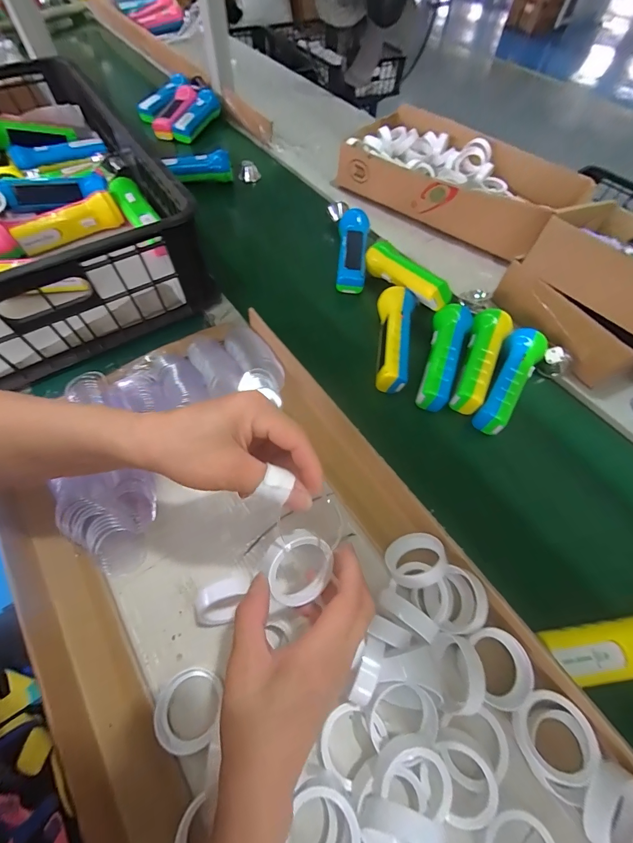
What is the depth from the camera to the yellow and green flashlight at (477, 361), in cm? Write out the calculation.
Edges: (499, 309), (458, 413)
Real span across the line of sight: about 15.1 cm
Apparent span = sqrt((499 - 458)^2 + (413 - 309)^2) = 112 px
Focal length: about 340 px
Depth = focal length * real span / apparent span = 340 * 15.1 / 112 = 45.8 cm
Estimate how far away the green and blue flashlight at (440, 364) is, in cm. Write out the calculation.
Edges: (458, 303), (425, 410)
Real span across the line of sight: about 15.2 cm
Apparent span = sqrt((458 - 425)^2 + (410 - 303)^2) = 112 px
Depth = focal length * real span / apparent span = 340 * 15.2 / 112 = 46.1 cm
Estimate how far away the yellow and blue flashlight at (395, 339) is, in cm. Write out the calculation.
Edges: (396, 286), (394, 393)
Real span across the line of sight: about 14.8 cm
Apparent span = sqrt((396 - 394)^2 + (393 - 286)^2) = 107 px
Depth = focal length * real span / apparent span = 340 * 14.8 / 107 = 47.0 cm
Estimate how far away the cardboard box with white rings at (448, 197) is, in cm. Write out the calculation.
Edges: (346, 139), (547, 223)
Real span across the line of sight: about 40.6 cm
Apparent span = sqrt((547 - 346)^2 + (223 - 139)^2) = 218 px
Depth = focal length * real span / apparent span = 340 * 40.6 / 218 = 63.3 cm
